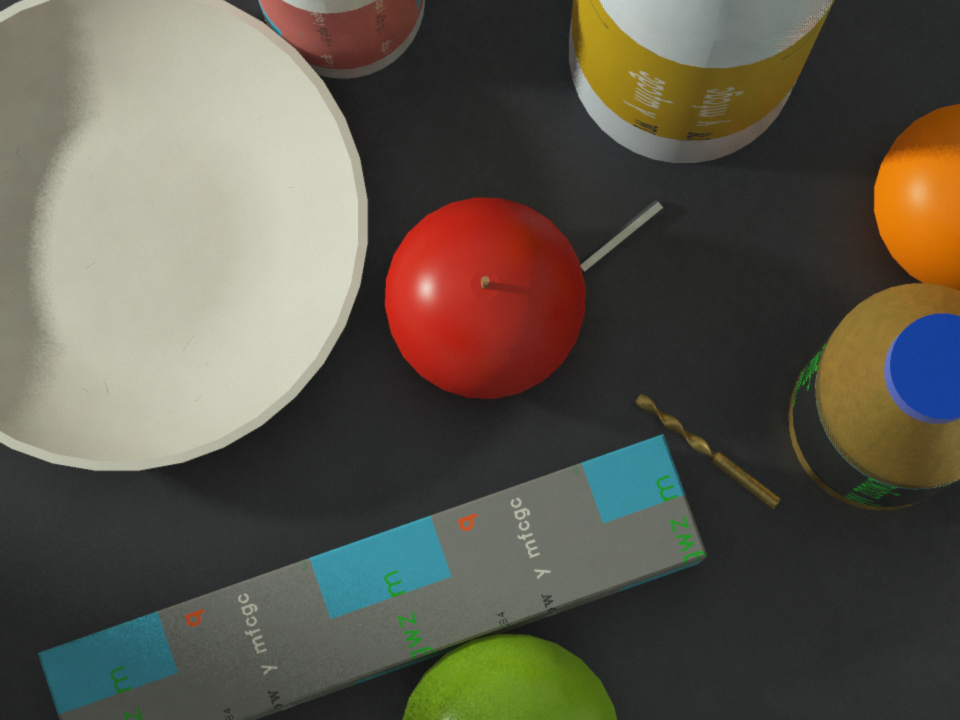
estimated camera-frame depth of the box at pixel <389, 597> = 1001 mm.
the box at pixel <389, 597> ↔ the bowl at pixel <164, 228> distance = 149 mm.
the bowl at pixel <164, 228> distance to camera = 1056 mm.
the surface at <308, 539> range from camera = 1048 mm.
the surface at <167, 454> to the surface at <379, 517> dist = 76 mm.
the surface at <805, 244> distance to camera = 1059 mm.
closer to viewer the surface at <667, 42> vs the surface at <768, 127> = The surface at <667, 42>.
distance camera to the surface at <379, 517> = 1049 mm.
